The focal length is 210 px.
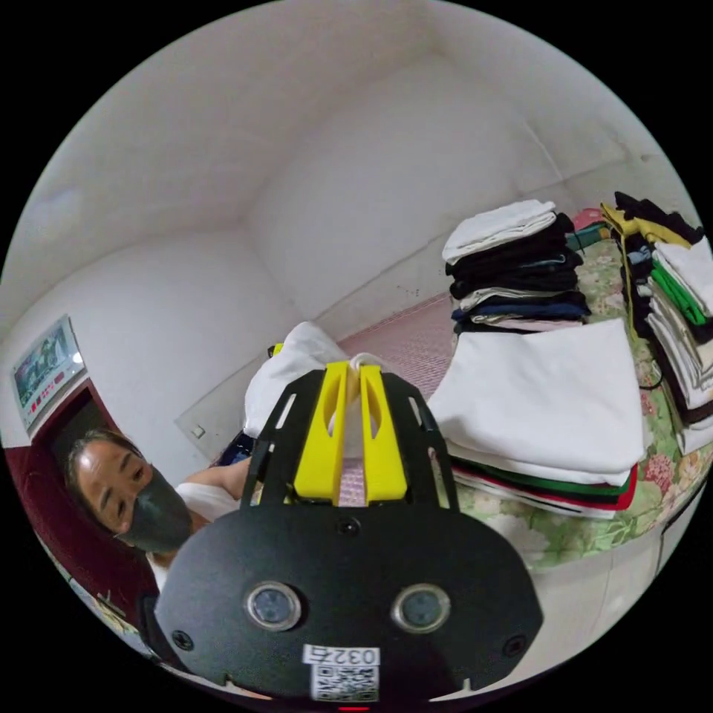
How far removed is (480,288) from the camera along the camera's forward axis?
50.7cm

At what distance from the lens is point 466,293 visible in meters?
0.557

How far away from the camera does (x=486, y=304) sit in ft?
1.676
